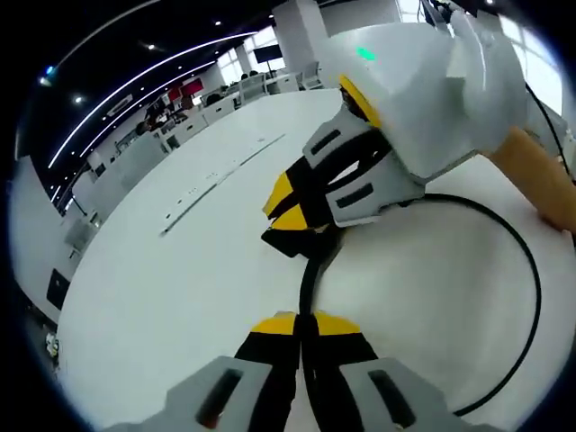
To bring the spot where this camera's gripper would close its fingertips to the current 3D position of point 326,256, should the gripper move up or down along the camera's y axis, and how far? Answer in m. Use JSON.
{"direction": "up", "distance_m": 0.022}

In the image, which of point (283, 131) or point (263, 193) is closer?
point (263, 193)

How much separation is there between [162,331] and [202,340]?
62 mm

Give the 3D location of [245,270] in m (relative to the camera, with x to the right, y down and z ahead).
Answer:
(-0.053, 0.044, 0.166)

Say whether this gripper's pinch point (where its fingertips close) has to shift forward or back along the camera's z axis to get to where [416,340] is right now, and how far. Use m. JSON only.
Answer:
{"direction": "back", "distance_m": 0.032}

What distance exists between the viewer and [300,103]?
540 millimetres

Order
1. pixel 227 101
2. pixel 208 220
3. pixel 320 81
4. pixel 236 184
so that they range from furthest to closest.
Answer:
1. pixel 320 81
2. pixel 227 101
3. pixel 236 184
4. pixel 208 220

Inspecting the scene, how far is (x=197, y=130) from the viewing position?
5.687 ft

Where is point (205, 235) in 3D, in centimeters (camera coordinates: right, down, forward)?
(-12.0, 1.6, 21.4)

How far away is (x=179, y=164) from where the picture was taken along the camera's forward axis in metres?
0.474

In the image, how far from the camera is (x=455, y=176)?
174 mm

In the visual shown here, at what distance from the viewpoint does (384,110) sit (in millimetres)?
61

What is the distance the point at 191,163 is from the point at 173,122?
3.655 metres

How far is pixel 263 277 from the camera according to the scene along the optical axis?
157 mm

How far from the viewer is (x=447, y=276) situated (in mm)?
112

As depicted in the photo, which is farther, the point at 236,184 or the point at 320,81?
the point at 320,81

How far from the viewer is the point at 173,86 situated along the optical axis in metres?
3.543

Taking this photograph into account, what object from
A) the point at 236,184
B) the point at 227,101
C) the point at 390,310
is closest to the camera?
the point at 390,310

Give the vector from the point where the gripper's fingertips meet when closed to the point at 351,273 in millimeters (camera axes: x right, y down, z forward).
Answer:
(40, -11, 16)

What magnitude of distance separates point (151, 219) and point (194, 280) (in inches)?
9.42

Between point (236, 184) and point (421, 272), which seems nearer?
point (421, 272)

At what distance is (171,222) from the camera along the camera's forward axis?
0.834ft

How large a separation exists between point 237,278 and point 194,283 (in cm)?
5.5

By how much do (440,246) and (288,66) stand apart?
4460 mm

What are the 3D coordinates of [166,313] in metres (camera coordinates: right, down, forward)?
(-0.147, 0.099, 0.150)

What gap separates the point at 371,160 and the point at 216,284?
0.557 ft

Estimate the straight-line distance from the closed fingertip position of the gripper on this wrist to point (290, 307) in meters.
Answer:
0.018
